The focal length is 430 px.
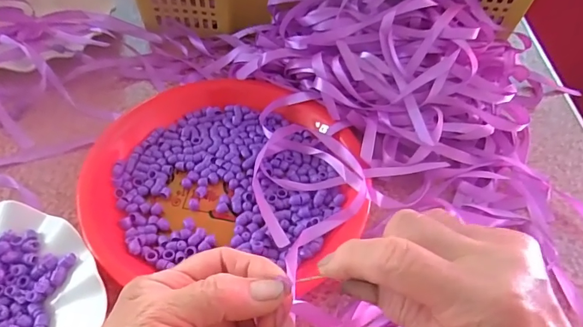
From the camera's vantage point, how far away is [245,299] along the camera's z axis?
207mm

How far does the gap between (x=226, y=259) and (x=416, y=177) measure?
0.702 feet

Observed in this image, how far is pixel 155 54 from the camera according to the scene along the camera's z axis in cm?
48.1

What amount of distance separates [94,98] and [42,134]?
0.196 ft

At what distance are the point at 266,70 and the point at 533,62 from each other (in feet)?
1.067

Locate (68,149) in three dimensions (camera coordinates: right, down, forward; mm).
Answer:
(-204, -13, 397)

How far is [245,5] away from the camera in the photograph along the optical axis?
47.8 cm

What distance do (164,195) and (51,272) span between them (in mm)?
98

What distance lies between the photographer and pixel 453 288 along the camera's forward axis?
0.571 ft

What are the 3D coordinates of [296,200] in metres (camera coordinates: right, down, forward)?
(0.004, 0.031, 0.356)

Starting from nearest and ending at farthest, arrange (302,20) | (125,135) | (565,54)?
(125,135)
(302,20)
(565,54)

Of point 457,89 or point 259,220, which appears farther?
point 457,89

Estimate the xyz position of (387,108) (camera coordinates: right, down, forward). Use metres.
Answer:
(0.086, -0.050, 0.388)

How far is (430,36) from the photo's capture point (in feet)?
1.290

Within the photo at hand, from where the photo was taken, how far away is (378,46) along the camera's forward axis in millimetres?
402

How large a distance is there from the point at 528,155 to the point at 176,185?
33.5cm

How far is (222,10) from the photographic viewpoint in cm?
47.9

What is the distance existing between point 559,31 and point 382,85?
3.291 ft

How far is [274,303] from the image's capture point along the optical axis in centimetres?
21.1

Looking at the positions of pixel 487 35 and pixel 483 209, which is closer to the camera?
pixel 483 209

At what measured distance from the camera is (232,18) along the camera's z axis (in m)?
0.487

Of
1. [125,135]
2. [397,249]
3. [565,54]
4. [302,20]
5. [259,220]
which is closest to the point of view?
[397,249]
